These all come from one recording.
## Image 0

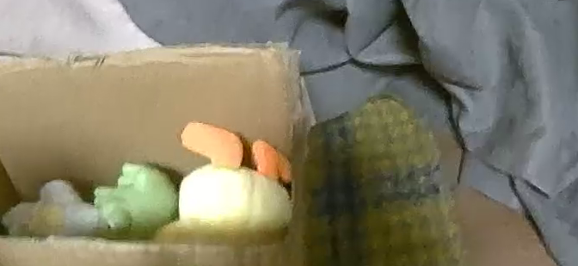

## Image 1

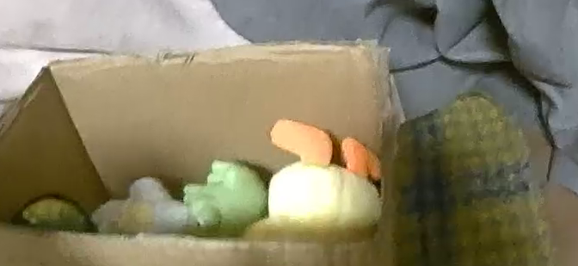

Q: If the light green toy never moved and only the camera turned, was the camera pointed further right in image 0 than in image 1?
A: yes
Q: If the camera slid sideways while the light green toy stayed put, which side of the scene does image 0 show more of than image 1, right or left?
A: right
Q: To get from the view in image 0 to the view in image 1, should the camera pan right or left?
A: left
